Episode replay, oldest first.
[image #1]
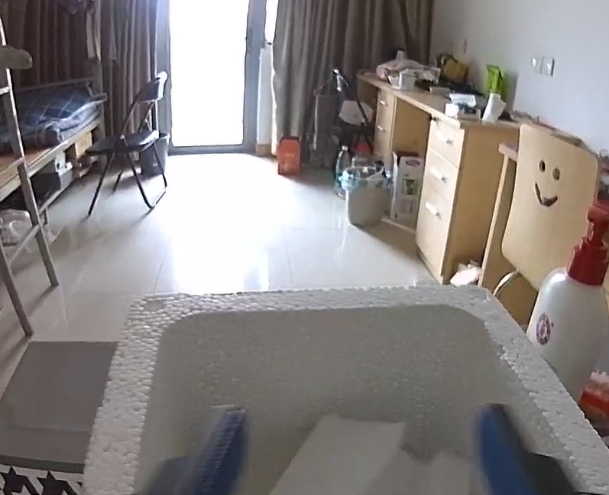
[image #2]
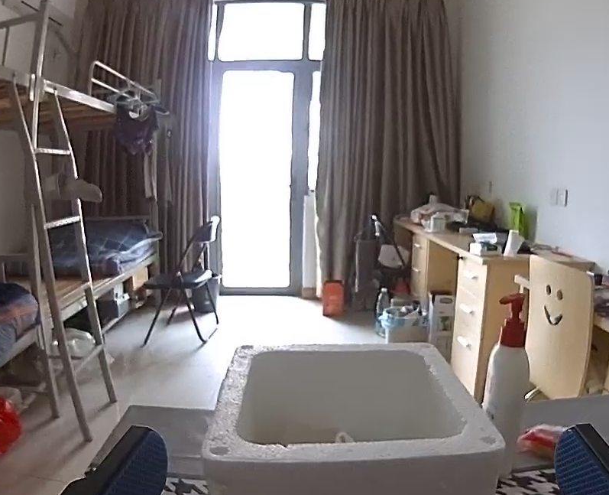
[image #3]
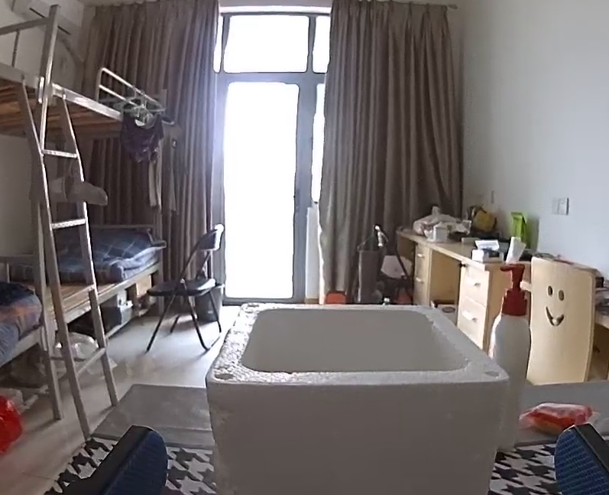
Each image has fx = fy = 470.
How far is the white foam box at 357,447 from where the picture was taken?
24.5 centimeters

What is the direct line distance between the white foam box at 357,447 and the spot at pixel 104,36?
449.6 centimeters

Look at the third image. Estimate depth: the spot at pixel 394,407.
24.2 centimeters

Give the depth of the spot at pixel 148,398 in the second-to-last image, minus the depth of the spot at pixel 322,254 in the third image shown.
-174.8 centimeters

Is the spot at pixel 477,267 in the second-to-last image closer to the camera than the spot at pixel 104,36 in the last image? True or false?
True

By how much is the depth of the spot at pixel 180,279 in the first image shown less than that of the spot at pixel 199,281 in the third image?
121.3 centimeters

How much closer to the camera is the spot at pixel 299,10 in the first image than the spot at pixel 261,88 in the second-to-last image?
66.7 centimeters

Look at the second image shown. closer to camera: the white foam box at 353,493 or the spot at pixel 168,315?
The white foam box at 353,493

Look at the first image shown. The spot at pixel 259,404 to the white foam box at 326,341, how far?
4.6 centimeters

